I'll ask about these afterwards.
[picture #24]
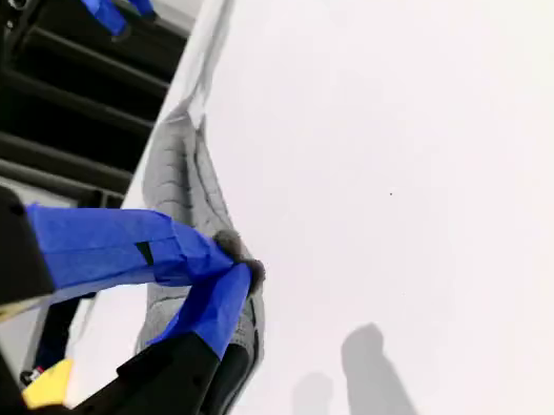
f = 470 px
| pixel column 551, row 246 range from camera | 11 centimetres |
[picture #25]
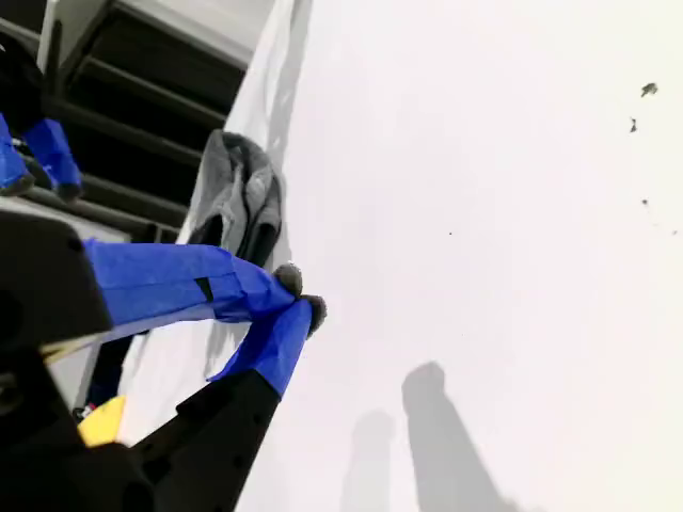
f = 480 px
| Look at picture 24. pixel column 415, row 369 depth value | 13 centimetres |
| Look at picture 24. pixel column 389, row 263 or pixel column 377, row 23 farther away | Pixel column 377, row 23 |
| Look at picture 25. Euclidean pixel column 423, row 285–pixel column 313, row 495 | 10 centimetres |
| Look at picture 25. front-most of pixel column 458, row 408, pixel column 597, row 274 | Pixel column 597, row 274 |
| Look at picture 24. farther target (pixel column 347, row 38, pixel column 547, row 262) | Pixel column 347, row 38 |
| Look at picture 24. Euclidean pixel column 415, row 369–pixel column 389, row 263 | 3 centimetres |
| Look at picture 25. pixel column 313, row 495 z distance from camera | 19 centimetres |
